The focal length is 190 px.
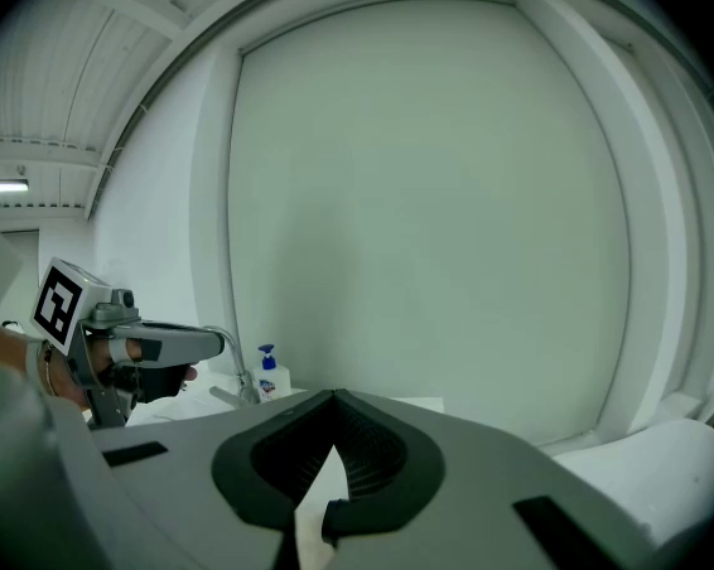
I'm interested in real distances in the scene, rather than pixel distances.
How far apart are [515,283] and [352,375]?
0.560 m

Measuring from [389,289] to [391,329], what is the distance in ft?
0.387

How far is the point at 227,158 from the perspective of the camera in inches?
25.61

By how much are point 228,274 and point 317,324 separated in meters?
0.431

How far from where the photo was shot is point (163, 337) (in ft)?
0.360

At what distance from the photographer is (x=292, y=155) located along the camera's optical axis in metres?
0.578

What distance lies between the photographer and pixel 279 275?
0.617 m

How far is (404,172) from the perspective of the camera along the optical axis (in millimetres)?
505

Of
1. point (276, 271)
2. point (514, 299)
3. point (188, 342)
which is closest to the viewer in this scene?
point (188, 342)

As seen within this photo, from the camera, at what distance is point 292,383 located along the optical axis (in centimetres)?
63.8

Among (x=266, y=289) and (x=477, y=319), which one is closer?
(x=477, y=319)

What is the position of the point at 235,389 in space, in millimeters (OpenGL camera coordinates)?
(-385, -332, -487)

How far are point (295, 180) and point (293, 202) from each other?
76mm

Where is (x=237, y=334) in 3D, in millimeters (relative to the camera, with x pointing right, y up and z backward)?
(-493, -204, -686)

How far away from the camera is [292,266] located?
603mm

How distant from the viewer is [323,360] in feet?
1.973

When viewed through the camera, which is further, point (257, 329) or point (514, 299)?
point (257, 329)

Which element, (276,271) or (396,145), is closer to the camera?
(396,145)

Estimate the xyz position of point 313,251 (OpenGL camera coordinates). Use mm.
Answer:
(-135, 106, -582)

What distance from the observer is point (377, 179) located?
523mm

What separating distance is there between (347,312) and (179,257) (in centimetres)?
65.9

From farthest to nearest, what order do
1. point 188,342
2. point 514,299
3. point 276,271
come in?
point 276,271 → point 514,299 → point 188,342

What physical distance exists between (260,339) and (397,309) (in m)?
0.521
